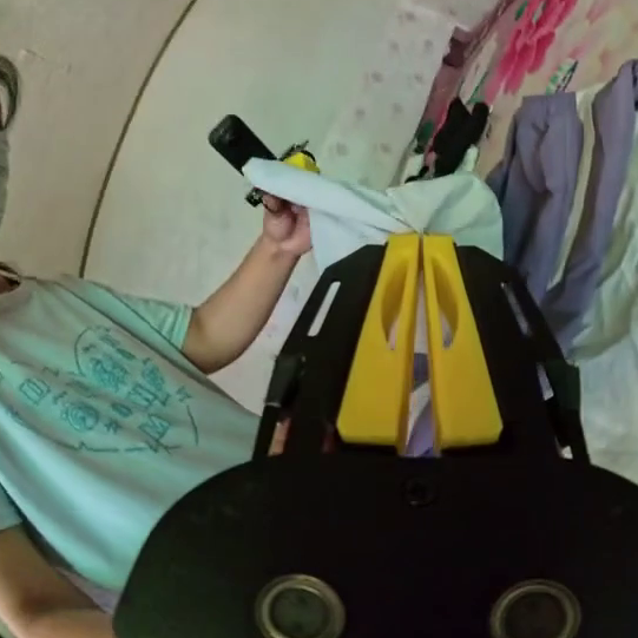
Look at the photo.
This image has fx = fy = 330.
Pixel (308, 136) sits 1.99 metres from the camera.
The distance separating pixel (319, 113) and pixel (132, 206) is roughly 1.69 metres.
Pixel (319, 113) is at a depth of 1.93 metres.
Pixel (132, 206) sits 2.46 metres from the camera.
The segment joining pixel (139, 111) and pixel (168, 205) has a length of 0.82 metres.
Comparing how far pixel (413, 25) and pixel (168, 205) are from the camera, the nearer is pixel (413, 25).
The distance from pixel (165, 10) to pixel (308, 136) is 1.63 metres.
